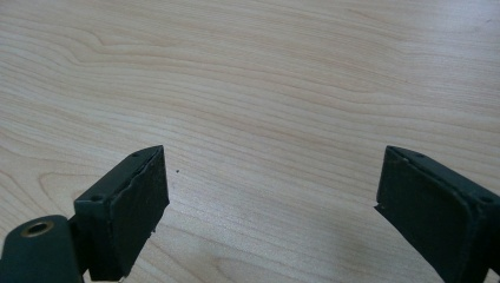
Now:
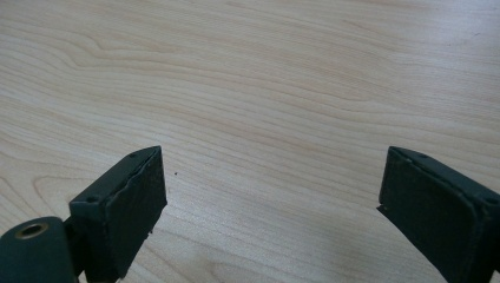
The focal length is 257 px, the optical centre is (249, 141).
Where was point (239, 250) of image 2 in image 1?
[245, 245]
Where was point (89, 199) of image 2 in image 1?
[93, 198]
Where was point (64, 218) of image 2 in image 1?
[68, 217]
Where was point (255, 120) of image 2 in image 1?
[259, 114]
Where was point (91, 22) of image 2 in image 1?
[92, 18]
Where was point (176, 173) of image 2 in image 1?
[178, 171]
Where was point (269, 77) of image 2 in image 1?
[273, 69]
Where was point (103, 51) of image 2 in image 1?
[105, 46]
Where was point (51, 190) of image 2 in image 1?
[56, 186]
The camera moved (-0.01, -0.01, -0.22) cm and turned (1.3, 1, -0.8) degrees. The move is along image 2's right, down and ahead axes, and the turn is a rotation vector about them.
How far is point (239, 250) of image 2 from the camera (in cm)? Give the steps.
Same point in image 1: (245, 245)
Lens distortion: small
With the camera's turn undone = (245, 245) rotated by (-1.3, -1, 0.8) degrees = (239, 252)
Parallax in y = 252 - 250 = 2 px, too small to triangulate
Depth ≈ 11.8 cm
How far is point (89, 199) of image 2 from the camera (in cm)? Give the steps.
Same point in image 1: (93, 198)
Lens distortion: small
With the camera's turn undone = (93, 198) rotated by (-1.3, -1, 0.8) degrees = (85, 203)
Parallax in x = 85 - 89 = -4 px, too small to triangulate
Depth ≈ 6.0 cm
